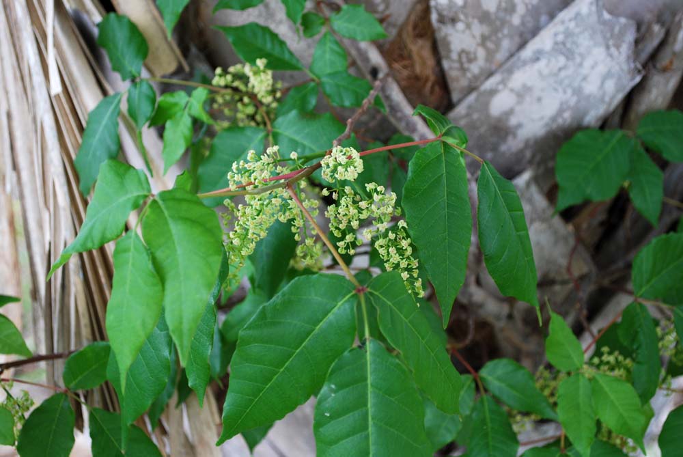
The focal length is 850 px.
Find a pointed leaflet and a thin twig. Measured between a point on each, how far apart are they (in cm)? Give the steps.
Pointed leaflet: at (440, 218), depth ~ 37.4 cm
Thin twig: at (324, 237), depth ~ 38.2 cm
Offset across the image ~ 5.2 cm
Depth offset = 38.2 - 37.4 = 0.8 cm
Straight-line distance = sqrt(offset across the image**2 + depth offset**2) = sqrt(5.2**2 + 0.8**2) = 5.3 cm
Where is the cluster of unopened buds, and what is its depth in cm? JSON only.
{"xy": [372, 212], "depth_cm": 38.3}
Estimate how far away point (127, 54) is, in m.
0.574
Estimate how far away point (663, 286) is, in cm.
52.9
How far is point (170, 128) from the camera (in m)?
0.539
